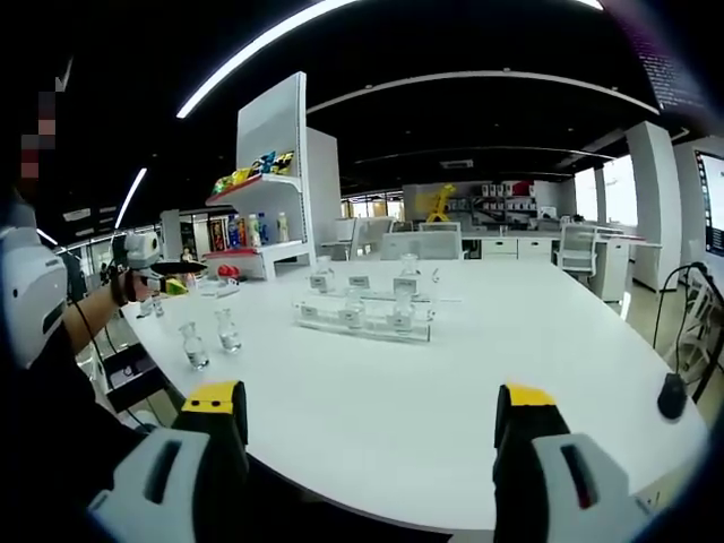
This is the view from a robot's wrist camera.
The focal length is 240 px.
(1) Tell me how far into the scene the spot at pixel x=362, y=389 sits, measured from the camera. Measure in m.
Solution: 0.324
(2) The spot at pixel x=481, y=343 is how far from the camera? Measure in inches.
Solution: 16.1
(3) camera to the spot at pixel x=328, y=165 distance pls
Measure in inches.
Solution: 140.3
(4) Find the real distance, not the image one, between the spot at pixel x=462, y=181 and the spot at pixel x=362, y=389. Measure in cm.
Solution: 619.5
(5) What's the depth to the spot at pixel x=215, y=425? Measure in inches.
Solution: 2.4
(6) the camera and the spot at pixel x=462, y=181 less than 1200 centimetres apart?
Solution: Yes
